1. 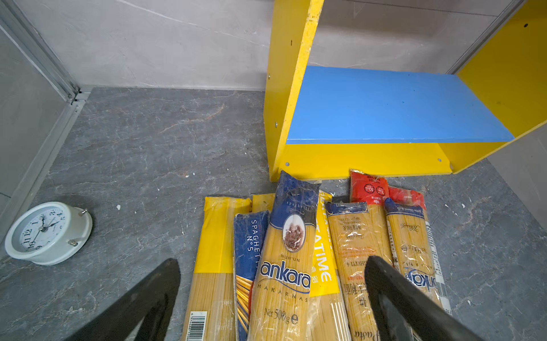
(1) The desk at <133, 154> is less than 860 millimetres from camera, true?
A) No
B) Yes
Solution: B)
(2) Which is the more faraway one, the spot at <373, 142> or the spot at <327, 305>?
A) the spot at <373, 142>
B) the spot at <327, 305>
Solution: A)
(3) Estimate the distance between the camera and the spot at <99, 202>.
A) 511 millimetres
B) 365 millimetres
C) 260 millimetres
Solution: B)
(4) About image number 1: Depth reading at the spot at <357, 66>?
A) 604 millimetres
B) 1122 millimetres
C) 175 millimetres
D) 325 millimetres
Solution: A)
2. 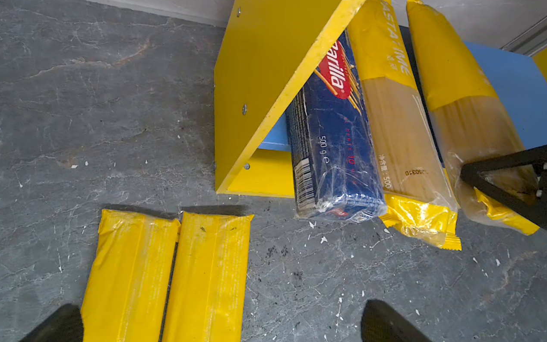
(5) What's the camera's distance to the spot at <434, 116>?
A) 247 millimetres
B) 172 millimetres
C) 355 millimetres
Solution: C)
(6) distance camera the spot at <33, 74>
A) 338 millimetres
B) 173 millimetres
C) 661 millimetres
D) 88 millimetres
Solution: A)
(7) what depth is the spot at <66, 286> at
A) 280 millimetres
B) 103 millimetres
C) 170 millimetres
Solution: A)
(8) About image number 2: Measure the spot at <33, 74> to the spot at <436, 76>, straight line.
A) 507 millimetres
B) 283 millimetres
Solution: A)
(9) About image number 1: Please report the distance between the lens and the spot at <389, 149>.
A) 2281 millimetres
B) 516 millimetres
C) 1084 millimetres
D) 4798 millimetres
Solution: B)
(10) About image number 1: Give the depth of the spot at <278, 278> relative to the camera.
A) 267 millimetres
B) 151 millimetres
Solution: A)
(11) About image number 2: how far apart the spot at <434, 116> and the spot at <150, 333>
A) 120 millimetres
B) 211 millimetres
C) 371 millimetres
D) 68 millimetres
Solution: C)
